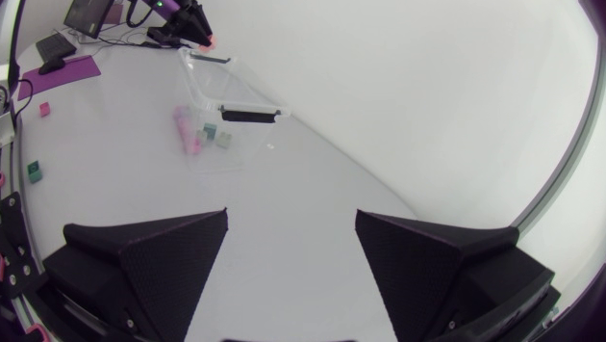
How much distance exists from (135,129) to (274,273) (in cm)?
43.3

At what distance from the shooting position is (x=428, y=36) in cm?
52.7

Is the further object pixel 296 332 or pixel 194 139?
pixel 194 139

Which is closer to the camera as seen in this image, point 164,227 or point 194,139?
point 164,227

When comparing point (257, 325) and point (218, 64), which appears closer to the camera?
point (257, 325)

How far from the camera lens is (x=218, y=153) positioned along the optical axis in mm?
417

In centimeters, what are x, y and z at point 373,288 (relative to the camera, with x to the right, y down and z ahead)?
(15.2, 25.2, 40.4)

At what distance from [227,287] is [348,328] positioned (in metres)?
0.222

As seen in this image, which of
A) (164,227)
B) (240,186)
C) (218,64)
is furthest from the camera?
(218,64)

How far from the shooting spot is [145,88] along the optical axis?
517 mm

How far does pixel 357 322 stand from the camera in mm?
325

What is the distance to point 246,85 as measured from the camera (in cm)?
52.2

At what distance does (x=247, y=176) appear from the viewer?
480 millimetres

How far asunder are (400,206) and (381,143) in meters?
0.239

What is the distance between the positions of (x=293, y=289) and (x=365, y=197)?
0.403 meters

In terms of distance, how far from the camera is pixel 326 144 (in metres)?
0.794

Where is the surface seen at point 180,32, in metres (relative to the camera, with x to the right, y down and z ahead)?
(-0.211, -0.238, 0.279)

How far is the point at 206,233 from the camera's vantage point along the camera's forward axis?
80 millimetres

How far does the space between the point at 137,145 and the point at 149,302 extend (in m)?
0.455

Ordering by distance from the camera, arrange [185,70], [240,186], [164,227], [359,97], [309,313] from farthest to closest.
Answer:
[359,97], [240,186], [185,70], [309,313], [164,227]

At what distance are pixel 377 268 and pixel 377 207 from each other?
0.601m

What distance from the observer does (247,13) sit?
0.743 meters

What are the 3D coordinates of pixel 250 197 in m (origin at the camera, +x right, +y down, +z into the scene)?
(-0.107, 0.056, 0.437)
